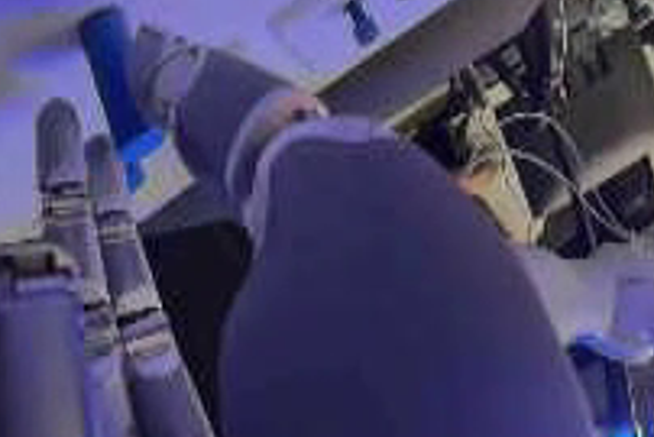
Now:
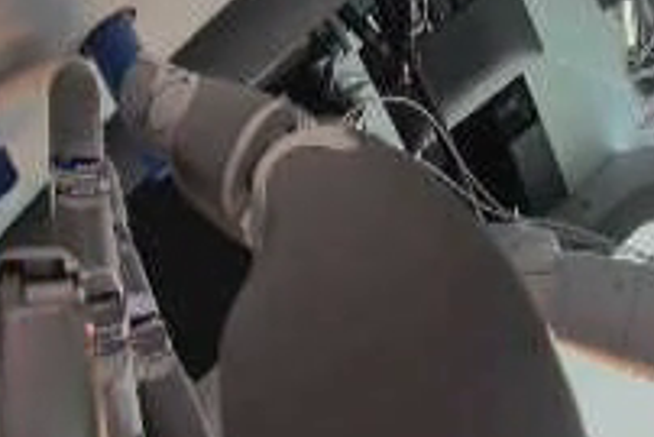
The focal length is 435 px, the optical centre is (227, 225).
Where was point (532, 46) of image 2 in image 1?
out of view
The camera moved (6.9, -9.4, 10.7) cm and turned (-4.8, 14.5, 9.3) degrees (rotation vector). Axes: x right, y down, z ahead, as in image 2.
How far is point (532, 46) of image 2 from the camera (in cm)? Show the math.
Same point in image 1: out of view, so can't triangulate
Estimated depth ≈ 122.9 cm
